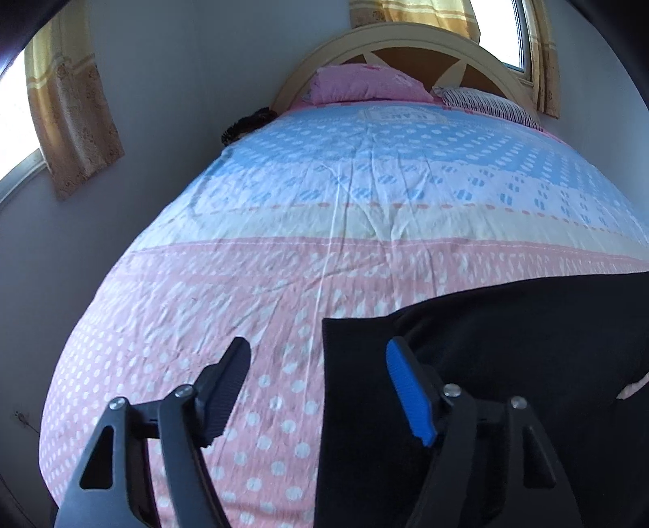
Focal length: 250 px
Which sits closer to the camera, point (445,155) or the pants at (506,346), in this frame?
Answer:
The pants at (506,346)
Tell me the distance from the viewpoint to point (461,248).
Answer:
22.8cm
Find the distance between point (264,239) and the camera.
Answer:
27.1cm
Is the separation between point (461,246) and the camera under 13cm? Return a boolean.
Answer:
False
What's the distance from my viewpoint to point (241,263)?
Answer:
24.6cm
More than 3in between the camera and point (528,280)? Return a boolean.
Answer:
True
